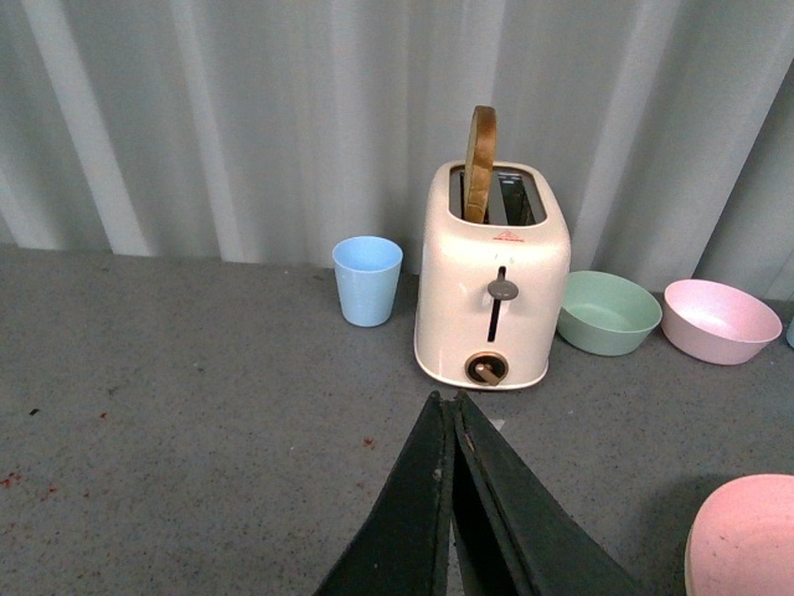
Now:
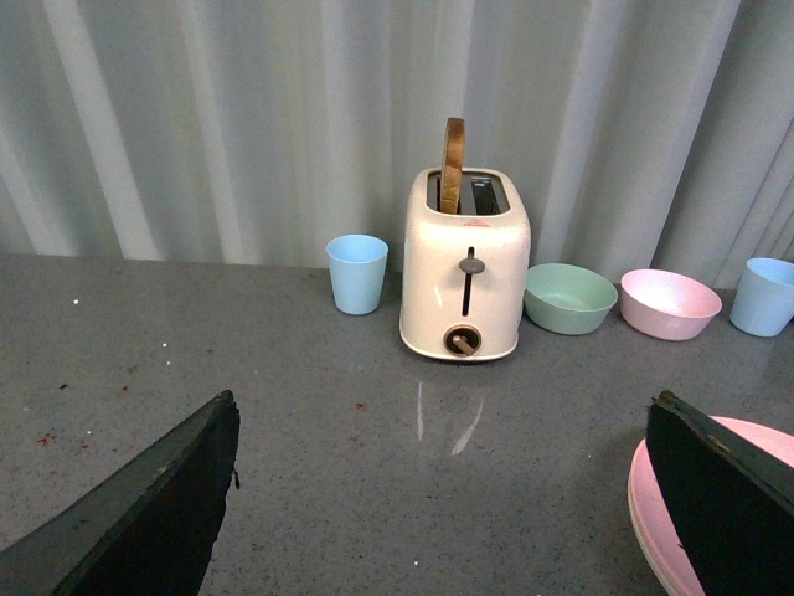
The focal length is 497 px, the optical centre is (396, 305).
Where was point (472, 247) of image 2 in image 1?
[503, 267]
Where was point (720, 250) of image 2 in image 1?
[776, 258]
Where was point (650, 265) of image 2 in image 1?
[695, 270]
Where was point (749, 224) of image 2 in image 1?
out of view
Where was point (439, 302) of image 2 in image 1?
[462, 325]
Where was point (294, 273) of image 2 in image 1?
[297, 274]
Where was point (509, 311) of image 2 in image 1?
[541, 337]
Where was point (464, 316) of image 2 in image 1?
[490, 342]
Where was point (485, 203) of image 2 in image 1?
[515, 202]
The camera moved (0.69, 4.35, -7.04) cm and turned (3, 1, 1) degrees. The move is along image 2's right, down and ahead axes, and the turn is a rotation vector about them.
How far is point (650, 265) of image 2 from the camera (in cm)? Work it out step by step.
Same point in image 1: (695, 270)
Lens distortion: small
With the camera's turn undone = (695, 270) rotated by (-3, -1, -1) degrees = (682, 291)
Shift in x = 682 − 650 = 32 px
Pixels from centre = 682 − 396 = 286 px
Depth = (focal length × move right − pixels from centre × move ahead) / shift = (497 × 0.69 − 286 × (-7.04)) / 32 = (342.93 − (-2013.44)) / 32 = 2356.37 / 32 = 73.6 cm
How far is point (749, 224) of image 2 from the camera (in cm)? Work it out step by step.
Same point in image 1: out of view, so can't triangulate
Estimated depth ≈ 67.5 cm
